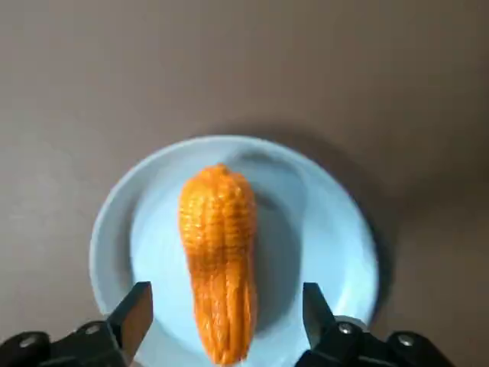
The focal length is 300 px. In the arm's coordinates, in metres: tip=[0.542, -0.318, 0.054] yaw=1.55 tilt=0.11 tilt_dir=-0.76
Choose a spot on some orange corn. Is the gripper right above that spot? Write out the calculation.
Orange corn: at (220, 261)
Where the gripper would land: (230, 282)
Offset right in the picture ≈ -0.005 m
Offset up in the picture ≈ 0.014 m
Picture right, in the arm's axes = (cos(yaw), sin(yaw)) = (cos(1.55), sin(1.55)) = (0.021, 1.000)
Picture up, in the arm's axes = (-sin(yaw), cos(yaw)) = (-1.000, 0.021)
Move = offset right * picture right + offset up * picture up = -0.005 * (0.021, 1.000) + 0.014 * (-1.000, 0.021) = (-0.014, -0.005) m
New position = tip + move = (0.542, -0.318) + (-0.014, -0.005) = (0.528, -0.323) m
Length of the move = sqrt((-0.014)^2 + (-0.005)^2) = 0.015 m
Lined up (within 0.02 m)? 0.015 < 0.02, so yes
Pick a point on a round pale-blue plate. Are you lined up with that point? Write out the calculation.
Round pale-blue plate: at (328, 245)
Where the gripper would land: (230, 282)
Offset right in the picture ≈ 0.059 m
Offset up in the picture ≈ 0.008 m
Picture right, in the arm's axes = (cos(yaw), sin(yaw)) = (cos(1.55), sin(1.55)) = (0.021, 1.000)
Picture up, in the arm's axes = (-sin(yaw), cos(yaw)) = (-1.000, 0.021)
Move = offset right * picture right + offset up * picture up = 0.059 * (0.021, 1.000) + 0.008 * (-1.000, 0.021) = (-0.007, 0.059) m
New position = tip + move = (0.542, -0.318) + (-0.007, 0.059) = (0.535, -0.259) m
Length of the move = sqrt((-0.007)^2 + 0.059^2) = 0.059 m
Lined up (within 0.02 m)? 0.059 >= 0.02, so no
